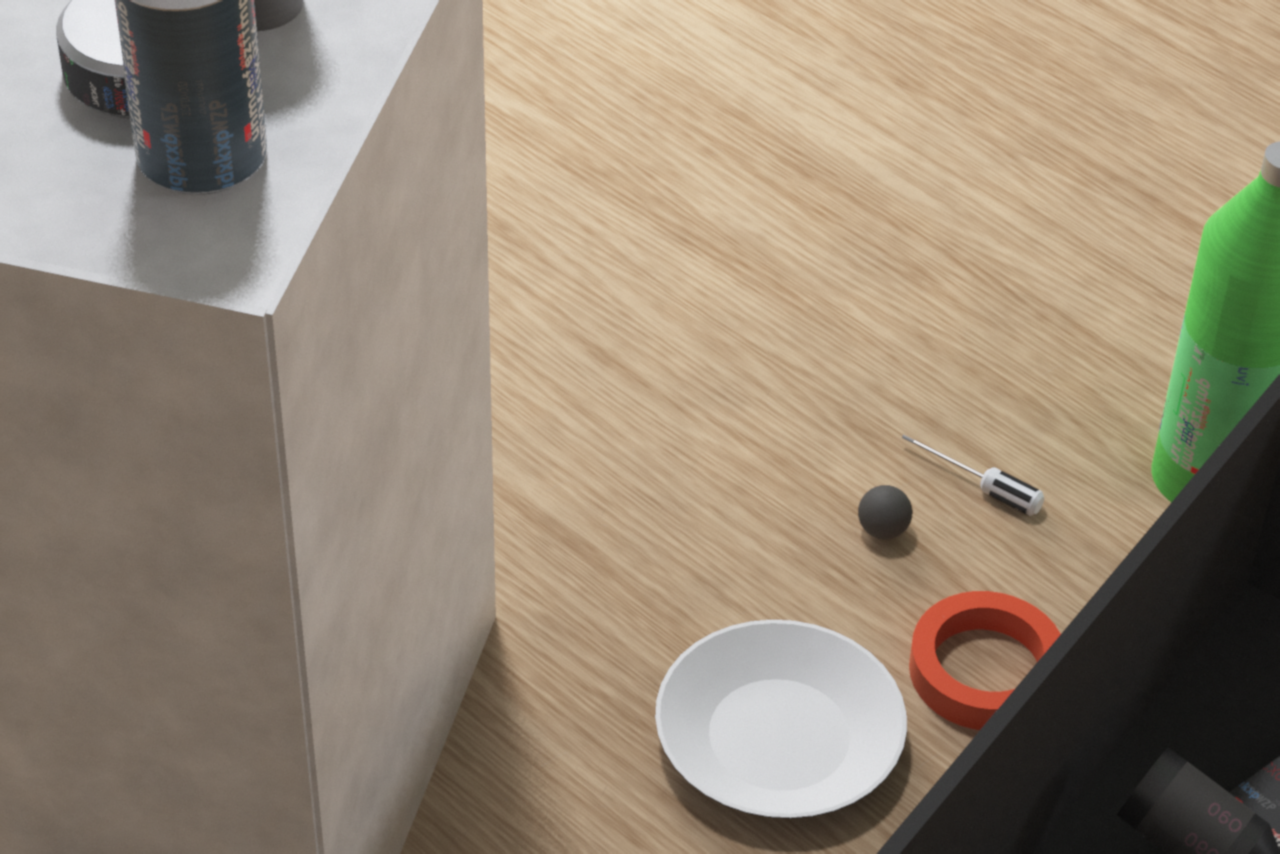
distance the screwdriver at x=999, y=485 to the plate at x=781, y=718: 0.27 metres.
the ball at x=885, y=512 depth from viewpoint: 2.04 metres.
d(the point at x=130, y=226, the ball at x=885, y=512): 0.79 metres.
the screwdriver at x=999, y=485 camera depth: 2.08 metres.
camera-to-plate at x=781, y=718 distance: 1.94 metres.
farther object (the point at x=1035, y=123 | the point at x=130, y=226): The point at x=1035, y=123.
the point at x=96, y=657 distance from viewpoint: 1.58 metres.
depth at the point at x=1182, y=766: 1.79 metres.
